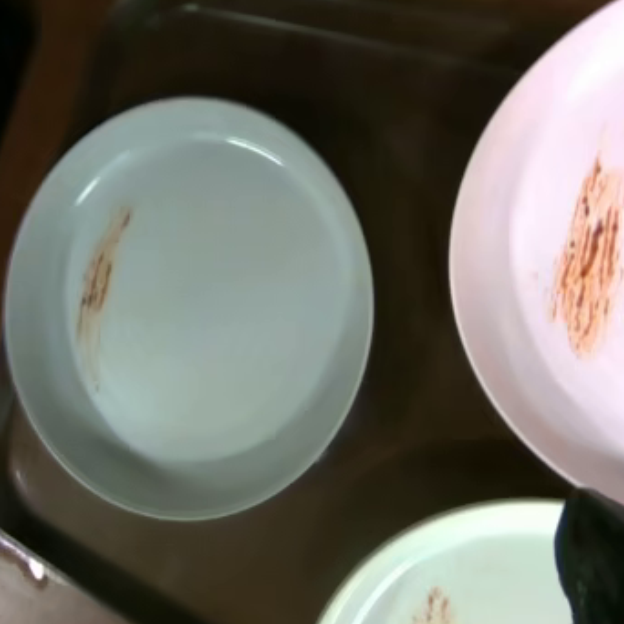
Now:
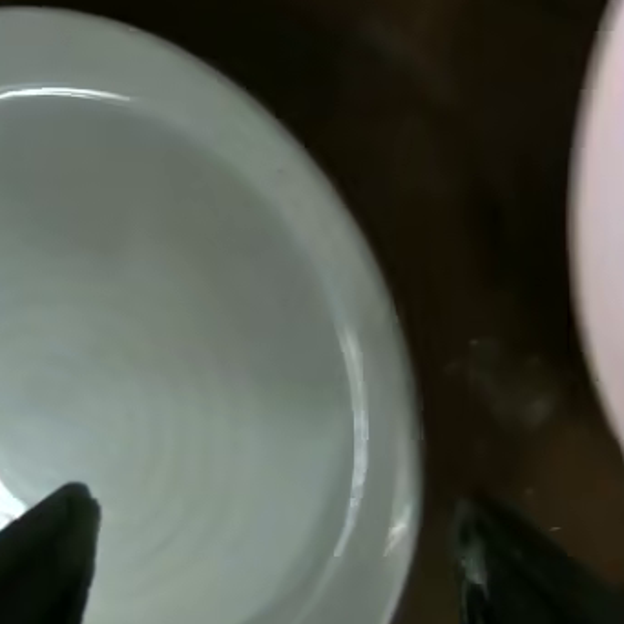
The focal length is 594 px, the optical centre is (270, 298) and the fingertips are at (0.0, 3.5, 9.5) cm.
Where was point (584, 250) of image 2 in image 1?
[452, 243]
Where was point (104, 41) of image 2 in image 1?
[261, 122]
